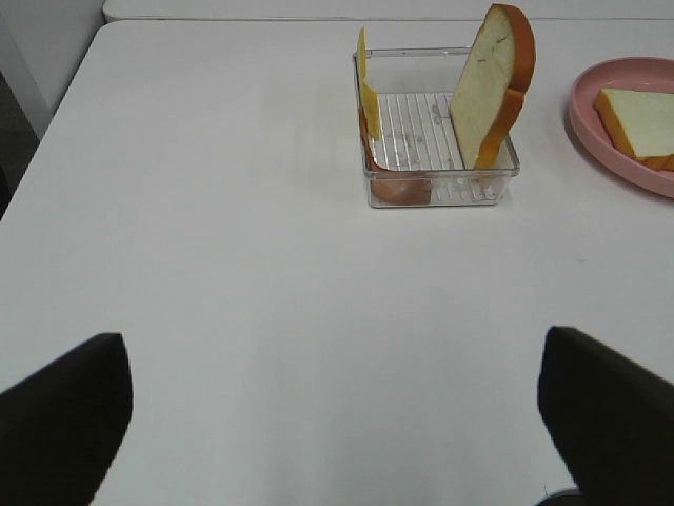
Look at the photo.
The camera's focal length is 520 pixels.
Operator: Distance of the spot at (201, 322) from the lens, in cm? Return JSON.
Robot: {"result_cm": 39.8}
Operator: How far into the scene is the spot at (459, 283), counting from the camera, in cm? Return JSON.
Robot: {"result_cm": 42.4}
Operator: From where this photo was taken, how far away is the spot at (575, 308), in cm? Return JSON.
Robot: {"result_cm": 41.0}
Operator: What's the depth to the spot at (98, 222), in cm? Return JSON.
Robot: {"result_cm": 46.0}
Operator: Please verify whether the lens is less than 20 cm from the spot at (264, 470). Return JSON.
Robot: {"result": false}
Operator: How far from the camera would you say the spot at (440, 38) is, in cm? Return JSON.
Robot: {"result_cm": 66.5}
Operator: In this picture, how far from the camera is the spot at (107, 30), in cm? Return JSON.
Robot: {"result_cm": 66.9}
